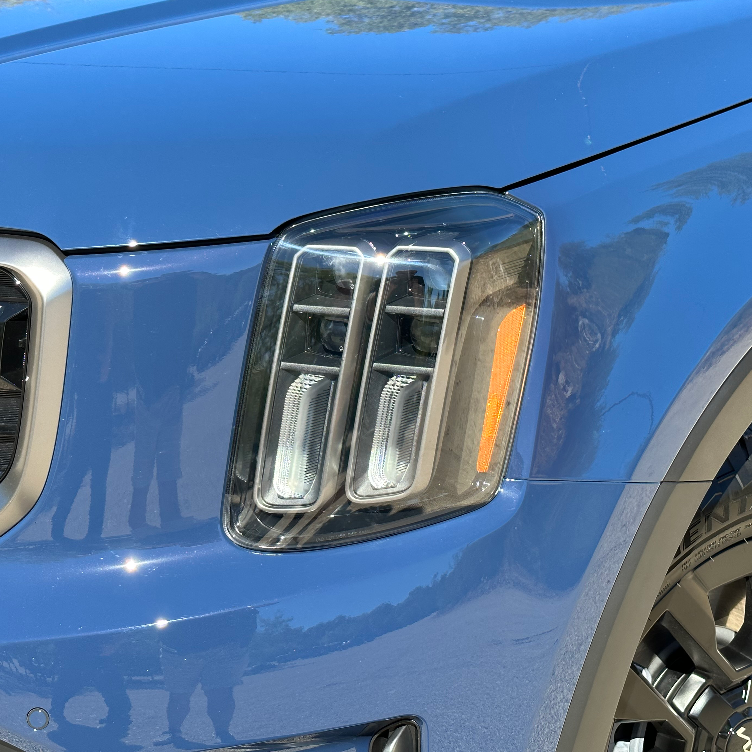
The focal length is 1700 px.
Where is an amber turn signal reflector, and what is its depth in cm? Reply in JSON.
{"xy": [499, 382], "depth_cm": 166.5}
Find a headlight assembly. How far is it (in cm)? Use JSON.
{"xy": [383, 371], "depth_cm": 165.5}
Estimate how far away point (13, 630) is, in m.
1.621
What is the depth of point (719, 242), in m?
1.742
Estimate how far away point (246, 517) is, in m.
1.655
